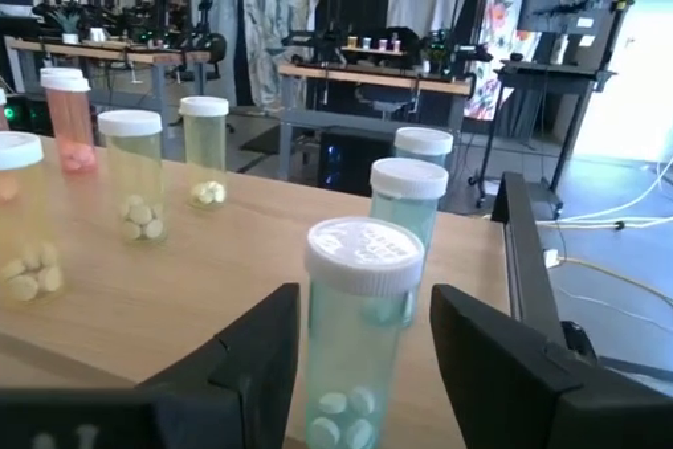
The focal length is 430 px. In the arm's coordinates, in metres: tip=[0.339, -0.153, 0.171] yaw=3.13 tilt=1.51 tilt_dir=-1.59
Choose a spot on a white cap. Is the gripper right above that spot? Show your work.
White cap: at (364, 253)
Spot straight below the gripper: (363, 307)
Gap right in the image ≈ -0.001 m
Gap up in the image ≈ -0.009 m, after correcting for the viewing angle (in raw pixels, the point is above the landing spot)
Image right, in the arm's axes = (cos(yaw), sin(yaw)) = (cos(3.13), sin(3.13)) = (-1.000, 0.012)
Image up, in the arm's axes = (-sin(yaw), cos(yaw)) = (-0.012, -1.000)
Move = gap right * image right + gap up * image up = -0.001 * (-1.000, 0.012) + (-0.009) * (-0.012, -1.000) = (0.001, 0.009) m
Goal = tip + move = (0.339, -0.153) + (0.001, 0.009) = (0.340, -0.144) m
Distance to move = sqrt(0.001^2 + 0.009^2) = 0.009 m
Lined up (within 0.02 m)? 0.009 < 0.02, so yes
